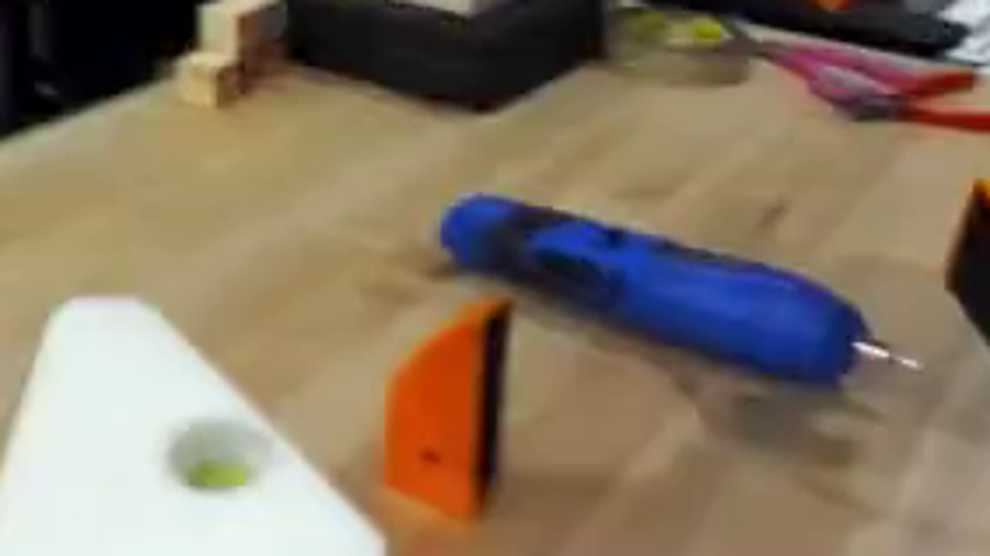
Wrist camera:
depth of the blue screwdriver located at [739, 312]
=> Looks like 54.9 centimeters.
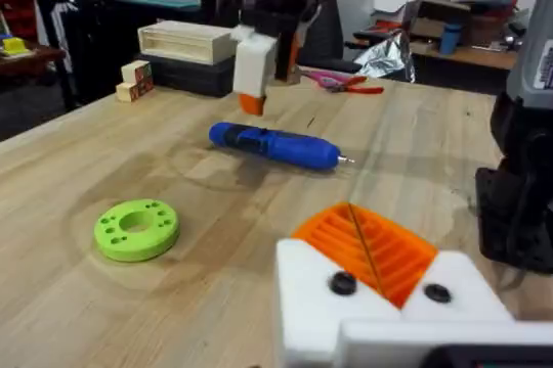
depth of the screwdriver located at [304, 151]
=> Looks like 52.6 centimeters.
